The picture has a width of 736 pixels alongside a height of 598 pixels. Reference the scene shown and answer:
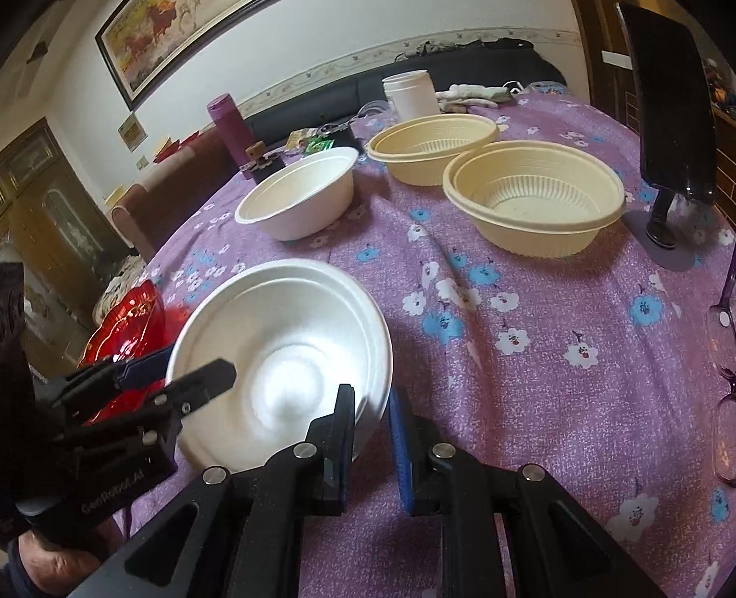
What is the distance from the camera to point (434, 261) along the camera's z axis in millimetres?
182

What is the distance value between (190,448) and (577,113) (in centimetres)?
63.5

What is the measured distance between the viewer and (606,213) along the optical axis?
13.0 cm

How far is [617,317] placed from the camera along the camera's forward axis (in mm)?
134

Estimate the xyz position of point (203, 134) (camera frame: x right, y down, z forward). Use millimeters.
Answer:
(-1052, -1079, 1467)

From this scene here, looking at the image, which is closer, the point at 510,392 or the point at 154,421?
the point at 154,421

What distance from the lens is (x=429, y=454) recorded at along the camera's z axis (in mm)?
74

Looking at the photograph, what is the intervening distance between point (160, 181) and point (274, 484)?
1.671m

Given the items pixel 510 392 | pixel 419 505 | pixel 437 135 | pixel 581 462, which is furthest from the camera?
pixel 437 135

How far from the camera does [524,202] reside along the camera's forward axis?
23.5 cm

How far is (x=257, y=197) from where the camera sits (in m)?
0.340

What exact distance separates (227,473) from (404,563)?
0.300ft

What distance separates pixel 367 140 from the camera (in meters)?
0.448

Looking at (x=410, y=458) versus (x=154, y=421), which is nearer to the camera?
(x=410, y=458)

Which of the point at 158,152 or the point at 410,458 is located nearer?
the point at 410,458

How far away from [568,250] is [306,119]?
5.296 feet

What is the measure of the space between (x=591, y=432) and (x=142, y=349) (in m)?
0.332

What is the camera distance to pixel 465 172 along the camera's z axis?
228 millimetres

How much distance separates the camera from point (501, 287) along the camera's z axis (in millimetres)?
184

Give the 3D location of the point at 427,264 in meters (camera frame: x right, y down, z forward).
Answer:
(0.038, -0.022, 0.186)

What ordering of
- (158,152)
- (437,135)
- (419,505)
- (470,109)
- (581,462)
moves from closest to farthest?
(419,505) < (581,462) < (437,135) < (470,109) < (158,152)

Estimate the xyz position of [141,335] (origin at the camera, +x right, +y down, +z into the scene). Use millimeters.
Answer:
(-290, 42, 294)

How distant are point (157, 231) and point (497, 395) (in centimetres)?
160.5
